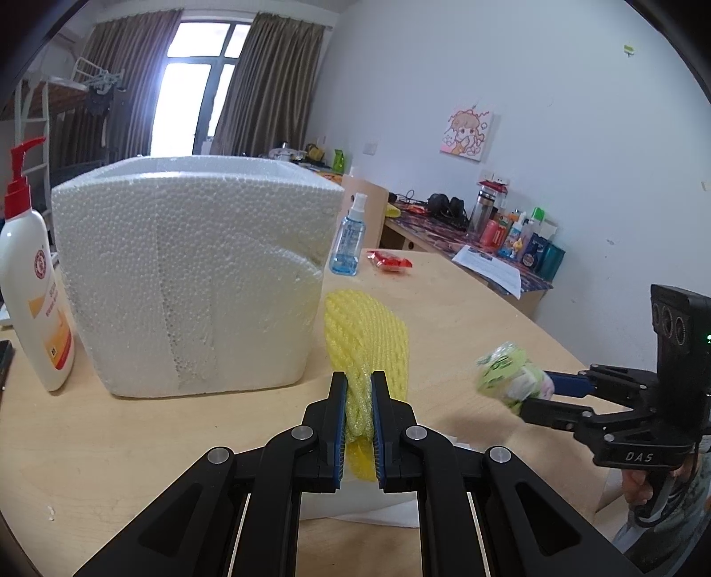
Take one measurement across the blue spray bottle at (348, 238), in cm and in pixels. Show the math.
True size: about 13.1 cm
Edges: (341, 275), (358, 193)
Apparent size = sqrt((358 - 341)^2 + (275 - 193)^2) = 84 px
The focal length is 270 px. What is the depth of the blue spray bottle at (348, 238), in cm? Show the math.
Depth = focal length * true size / apparent size = 270 * 13.1 / 84 = 42.1 cm
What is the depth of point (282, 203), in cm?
13.2
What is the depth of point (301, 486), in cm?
6.2
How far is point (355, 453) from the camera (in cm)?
10.2
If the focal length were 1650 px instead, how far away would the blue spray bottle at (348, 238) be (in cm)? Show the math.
Depth = focal length * true size / apparent size = 1650 * 13.1 / 84 = 257.3 cm
